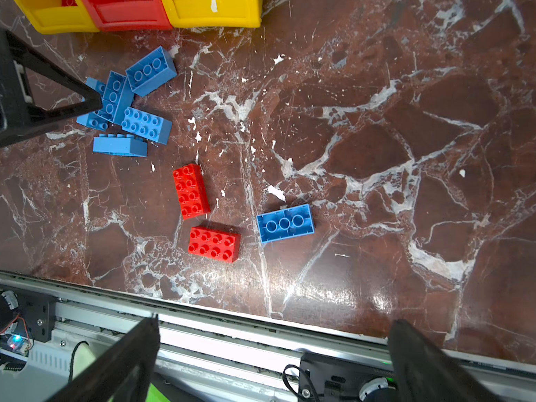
Suppose two copies of the blue brick at <153, 70> slid sideways at the same speed in opposite directions. Which way, right or left, is the one that exits the photo first going? Answer: Left.
Which sideways direction, right or left, would bring the gripper nearer to the blue lego at <123, 145> as the camera sees it? Answer: Left.
If you ran np.fliplr on the photo, which side would the blue brick at <153, 70> appear on, left or right? Answer: Right.
If you kept only the pixel columns with index below width / 2, would the blue lego at <123, 145> still be visible? Answer: Yes.
With pixel rows counted downward from the top edge, which has the larger row number, the blue brick at <153, 70> or the blue lego at <123, 145>? Answer: The blue lego.
